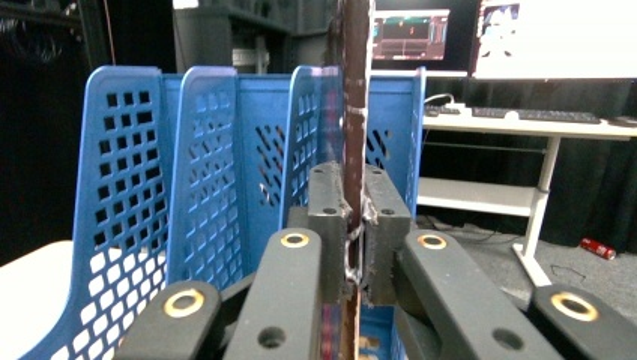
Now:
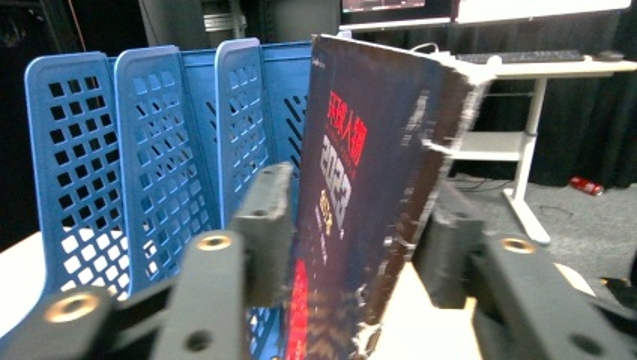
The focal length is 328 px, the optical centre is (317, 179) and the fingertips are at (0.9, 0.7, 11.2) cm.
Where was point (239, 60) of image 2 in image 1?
[307, 87]
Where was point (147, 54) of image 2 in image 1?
[211, 73]
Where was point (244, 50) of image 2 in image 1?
[312, 77]
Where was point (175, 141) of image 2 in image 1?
[221, 164]
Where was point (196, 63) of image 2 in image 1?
[251, 88]
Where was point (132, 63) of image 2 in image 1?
[197, 80]
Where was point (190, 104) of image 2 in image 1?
[239, 127]
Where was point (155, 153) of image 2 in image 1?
[202, 174]
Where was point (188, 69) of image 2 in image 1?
[242, 93]
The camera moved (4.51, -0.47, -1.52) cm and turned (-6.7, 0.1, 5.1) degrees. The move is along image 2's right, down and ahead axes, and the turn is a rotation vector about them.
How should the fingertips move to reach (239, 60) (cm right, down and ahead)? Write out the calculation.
In image 1: (307, 87)
Lens distortion: small
Without the rotation = (307, 87) rotated by (6.7, -0.1, -5.1) degrees = (296, 45)
Shift in x = 296 - 239 = 57 px
Pixels from centre = 296 - 317 = -21 px
Depth = (focal length * move right - pixels from centre * move ahead) / shift = (328 * 4.51 - (-21) * (-1.52)) / 57 = (1479.28 - 31.92) / 57 = 1447.36 / 57 = 25.4 cm
Right of the camera = (x - centre x) * depth / focal length = (239 - 317) * 25.4 / 328 = -6.0 cm
Down from the camera = (y - centre y) * depth / focal length = (60 - 179) * 25.4 / 328 = -9.2 cm
Offset = (right, down, depth) - fingertips = (-6.0, -9.2, 25.4) - (0.9, 0.7, 11.2) = (-6.9, -9.9, 14.2) cm
Between the fingers? no
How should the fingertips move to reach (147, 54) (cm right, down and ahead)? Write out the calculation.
In image 1: (211, 73)
Lens distortion: small
Without the rotation = (211, 73) rotated by (6.7, -0.1, -5.1) degrees = (194, 39)
Shift in x = 194 - 147 = 47 px
Pixels from centre = 194 - 317 = -123 px
Depth = (focal length * move right - pixels from centre * move ahead) / shift = (328 * 4.51 - (-123) * (-1.52)) / 47 = (1479.28 - 186.96) / 47 = 1292.32 / 47 = 27.5 cm
Right of the camera ~ -14.4 cm
Down from the camera ~ -10.6 cm
Offset = (right, down, depth) - fingertips = (-14.4, -10.6, 27.5) - (0.9, 0.7, 11.2) = (-15.3, -11.3, 16.3) cm
Between the fingers? no
